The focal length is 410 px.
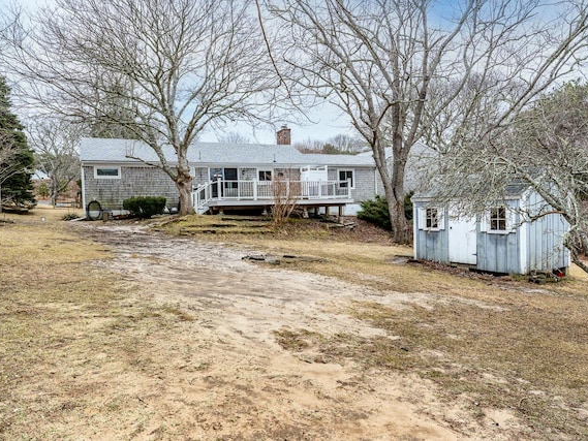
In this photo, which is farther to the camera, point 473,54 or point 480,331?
point 473,54

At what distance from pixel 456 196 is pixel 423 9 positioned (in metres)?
9.73

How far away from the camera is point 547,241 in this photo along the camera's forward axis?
31.4 ft

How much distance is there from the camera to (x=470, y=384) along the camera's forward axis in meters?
3.10

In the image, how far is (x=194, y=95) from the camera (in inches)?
601

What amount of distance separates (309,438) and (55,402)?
4.51 ft

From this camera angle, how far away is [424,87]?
44.5ft

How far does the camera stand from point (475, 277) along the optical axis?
30.5 ft

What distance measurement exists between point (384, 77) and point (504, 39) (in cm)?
389

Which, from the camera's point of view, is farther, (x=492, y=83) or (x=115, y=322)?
(x=492, y=83)

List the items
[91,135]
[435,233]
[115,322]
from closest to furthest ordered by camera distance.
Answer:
[115,322] < [435,233] < [91,135]

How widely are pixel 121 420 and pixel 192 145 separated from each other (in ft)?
73.0

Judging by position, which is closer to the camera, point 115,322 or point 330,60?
point 115,322

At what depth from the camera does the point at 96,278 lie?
5.70 m

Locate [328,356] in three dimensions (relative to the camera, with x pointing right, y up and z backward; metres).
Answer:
(0.28, -1.14, -3.44)

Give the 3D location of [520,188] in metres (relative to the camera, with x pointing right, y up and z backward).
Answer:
(4.91, 0.69, -8.87)

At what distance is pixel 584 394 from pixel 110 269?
20.3ft

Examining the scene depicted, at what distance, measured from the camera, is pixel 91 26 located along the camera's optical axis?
1292 centimetres

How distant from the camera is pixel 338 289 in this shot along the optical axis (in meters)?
6.52

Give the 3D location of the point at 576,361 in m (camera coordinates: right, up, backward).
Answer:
(2.70, -1.36, -3.90)

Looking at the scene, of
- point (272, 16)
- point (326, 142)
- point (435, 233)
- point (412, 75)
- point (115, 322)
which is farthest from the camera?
point (326, 142)

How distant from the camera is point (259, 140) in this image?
16.4 meters

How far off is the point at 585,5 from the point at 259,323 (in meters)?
13.3
